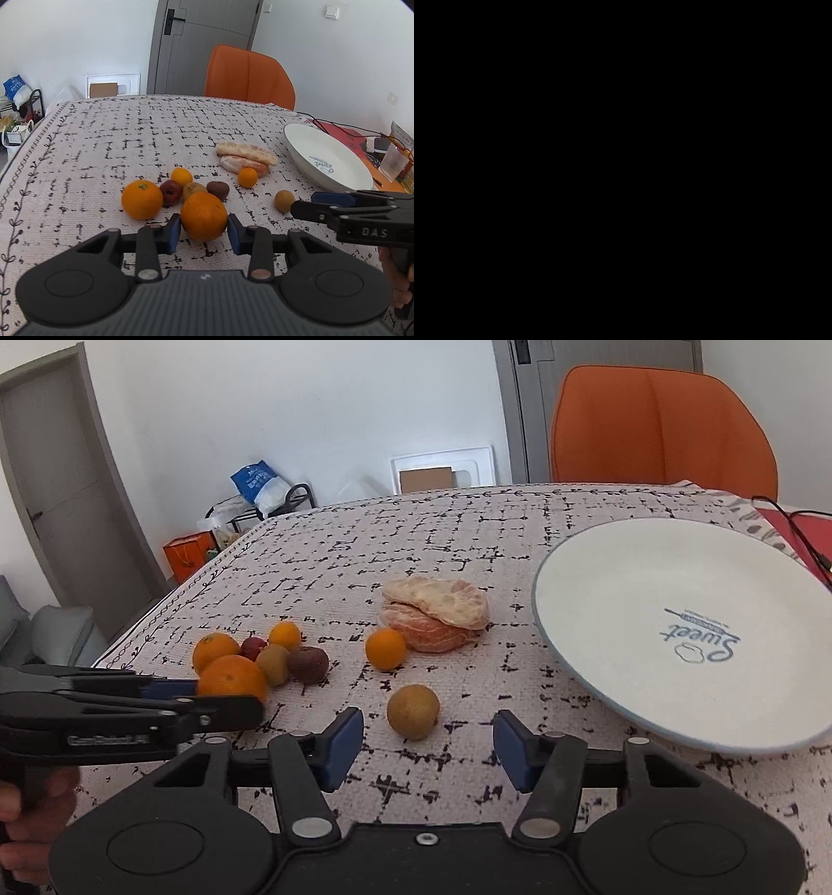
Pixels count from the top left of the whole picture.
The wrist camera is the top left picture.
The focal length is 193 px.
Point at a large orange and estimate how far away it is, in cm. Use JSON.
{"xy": [203, 216], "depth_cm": 12.9}
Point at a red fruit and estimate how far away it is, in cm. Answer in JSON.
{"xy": [171, 192], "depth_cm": 18.8}
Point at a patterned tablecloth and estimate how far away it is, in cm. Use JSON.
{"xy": [104, 145], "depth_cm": 24.6}
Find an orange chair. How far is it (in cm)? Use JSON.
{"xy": [248, 75], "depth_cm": 76.4}
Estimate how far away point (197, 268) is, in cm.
14.8
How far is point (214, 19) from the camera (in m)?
1.238
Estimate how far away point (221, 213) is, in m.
0.135
